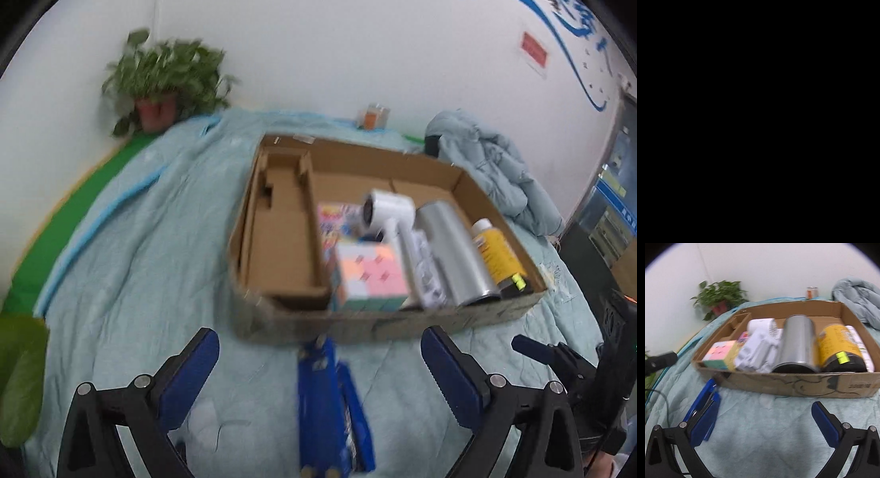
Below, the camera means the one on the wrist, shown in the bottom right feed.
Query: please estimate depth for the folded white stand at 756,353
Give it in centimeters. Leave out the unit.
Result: 20.3
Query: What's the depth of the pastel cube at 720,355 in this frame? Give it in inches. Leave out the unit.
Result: 7.8
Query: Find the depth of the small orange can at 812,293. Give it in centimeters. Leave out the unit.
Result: 67.9
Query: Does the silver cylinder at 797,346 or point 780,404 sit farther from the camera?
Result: point 780,404
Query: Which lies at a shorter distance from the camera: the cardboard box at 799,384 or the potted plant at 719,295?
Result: cardboard box
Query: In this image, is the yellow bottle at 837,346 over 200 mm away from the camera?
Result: no
